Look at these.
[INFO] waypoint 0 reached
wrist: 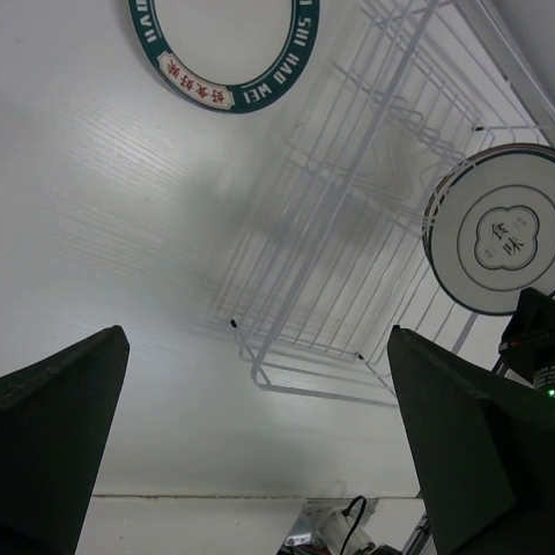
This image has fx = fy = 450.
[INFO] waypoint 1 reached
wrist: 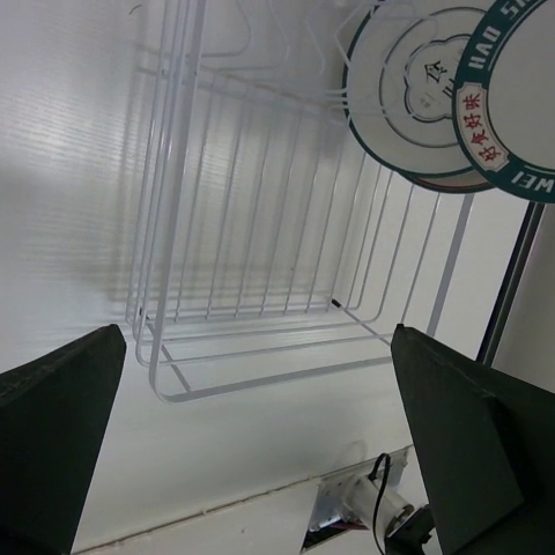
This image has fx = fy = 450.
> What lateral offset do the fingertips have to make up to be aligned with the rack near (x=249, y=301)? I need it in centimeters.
Left 1.9 cm
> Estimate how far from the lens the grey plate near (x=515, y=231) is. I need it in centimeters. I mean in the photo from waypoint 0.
Around 49.8 cm
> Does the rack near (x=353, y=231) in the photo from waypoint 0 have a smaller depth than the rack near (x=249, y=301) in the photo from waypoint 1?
No
